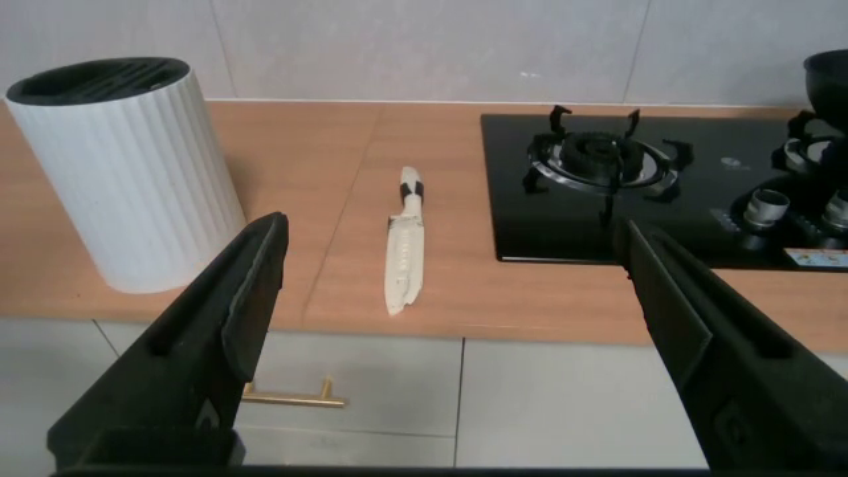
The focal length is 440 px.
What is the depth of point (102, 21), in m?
0.82
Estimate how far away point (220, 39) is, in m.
0.83
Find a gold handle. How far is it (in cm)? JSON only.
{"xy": [269, 398], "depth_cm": 50.0}
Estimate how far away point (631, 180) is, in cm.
59.5
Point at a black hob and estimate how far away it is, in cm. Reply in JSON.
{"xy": [732, 180], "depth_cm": 61.5}
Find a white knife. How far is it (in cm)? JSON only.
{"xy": [404, 249], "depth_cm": 46.8}
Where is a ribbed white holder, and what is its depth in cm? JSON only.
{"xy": [127, 151], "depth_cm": 36.0}
